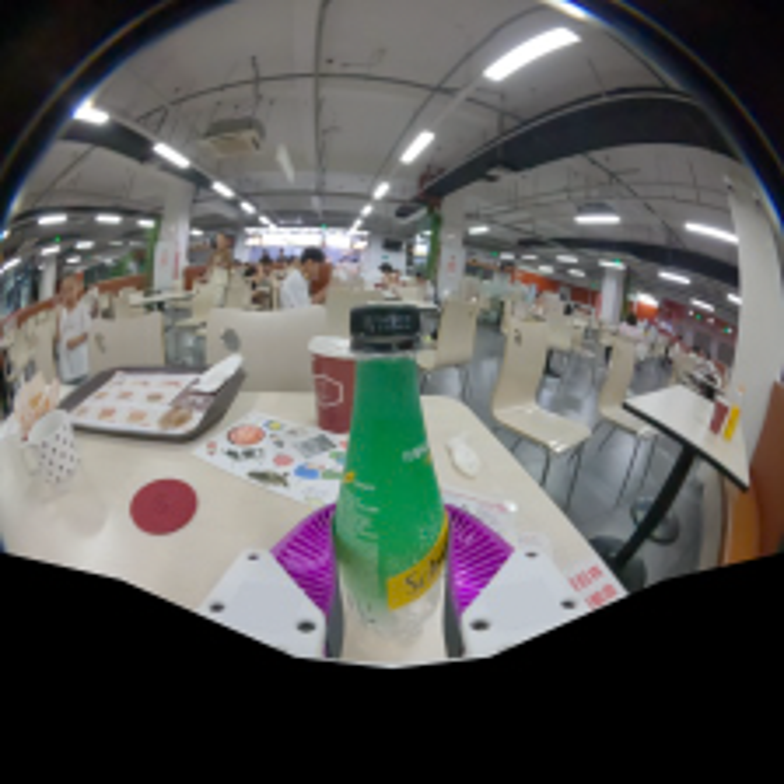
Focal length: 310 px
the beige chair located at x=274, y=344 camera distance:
76 centimetres
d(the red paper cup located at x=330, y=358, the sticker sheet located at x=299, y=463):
14 centimetres
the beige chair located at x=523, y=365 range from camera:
132 centimetres
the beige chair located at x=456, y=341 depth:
189 centimetres
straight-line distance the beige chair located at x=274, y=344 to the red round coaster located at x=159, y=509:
59 centimetres
